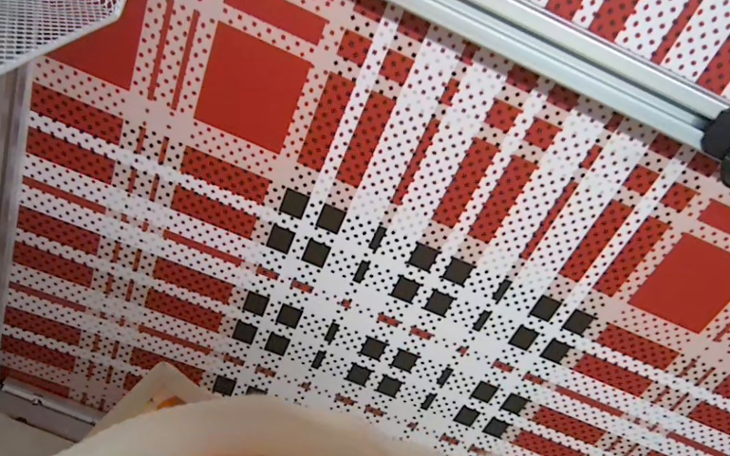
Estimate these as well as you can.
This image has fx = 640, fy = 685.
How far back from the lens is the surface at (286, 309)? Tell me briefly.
About 547 mm.

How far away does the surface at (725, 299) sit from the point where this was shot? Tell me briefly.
About 512 mm from the camera.

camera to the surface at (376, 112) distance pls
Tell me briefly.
About 455 mm from the camera.

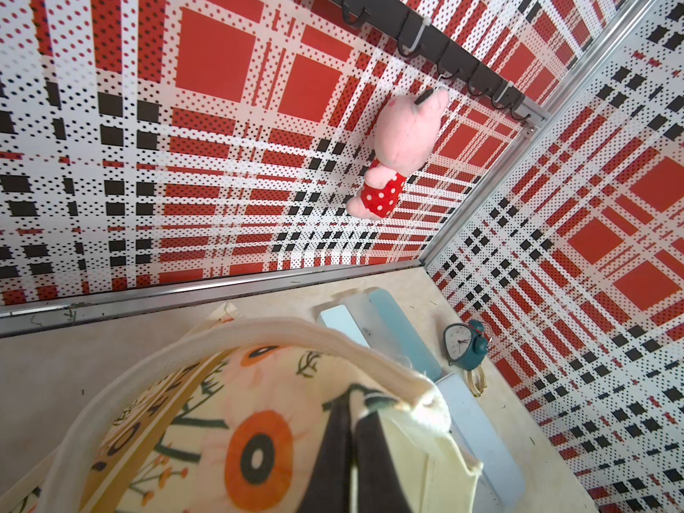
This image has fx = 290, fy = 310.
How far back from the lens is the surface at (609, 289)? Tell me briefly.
About 592 mm.

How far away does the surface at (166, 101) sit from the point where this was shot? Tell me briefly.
About 310 mm from the camera.

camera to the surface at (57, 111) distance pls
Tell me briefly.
About 277 mm from the camera.

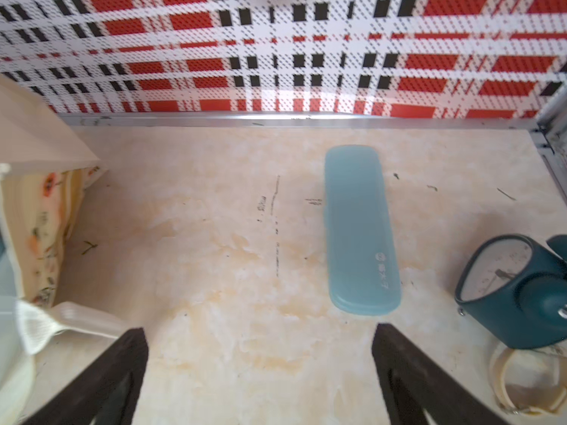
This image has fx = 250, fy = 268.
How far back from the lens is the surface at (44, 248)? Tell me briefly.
About 200 mm.

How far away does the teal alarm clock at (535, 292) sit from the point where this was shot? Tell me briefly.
About 220 mm from the camera.

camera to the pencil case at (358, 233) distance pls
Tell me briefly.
About 321 mm from the camera.

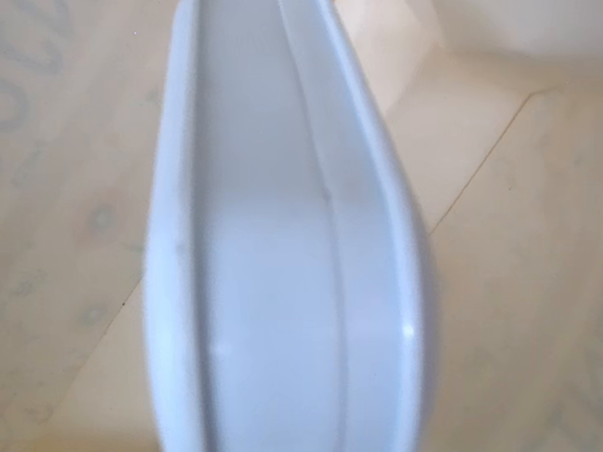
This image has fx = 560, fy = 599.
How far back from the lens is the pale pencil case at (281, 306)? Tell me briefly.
About 62 mm.

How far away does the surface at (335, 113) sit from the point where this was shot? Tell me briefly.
About 78 mm from the camera.

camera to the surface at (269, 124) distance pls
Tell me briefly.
About 75 mm from the camera.

